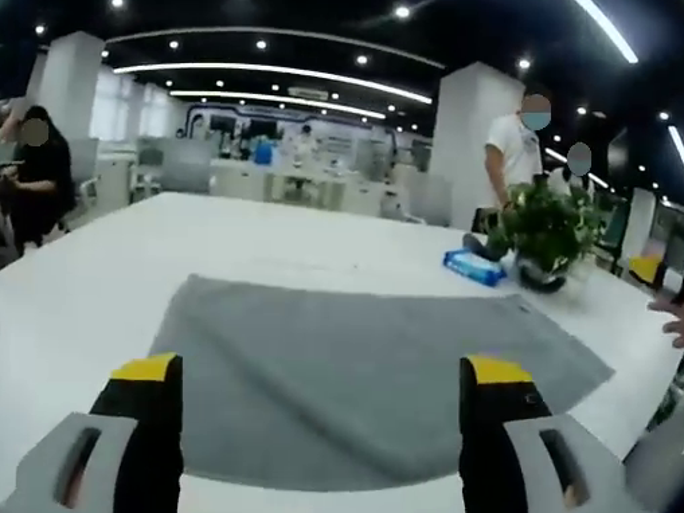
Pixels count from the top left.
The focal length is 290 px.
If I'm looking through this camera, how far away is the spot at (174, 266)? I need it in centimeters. roughly 44.7 cm
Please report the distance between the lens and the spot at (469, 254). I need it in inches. roughly 30.0 in
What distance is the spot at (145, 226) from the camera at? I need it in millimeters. roughly 603 mm
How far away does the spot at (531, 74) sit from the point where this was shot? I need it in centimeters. roughly 266.5 cm
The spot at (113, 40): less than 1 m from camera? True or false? false
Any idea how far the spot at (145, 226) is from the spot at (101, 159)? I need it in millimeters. roughly 2575 mm
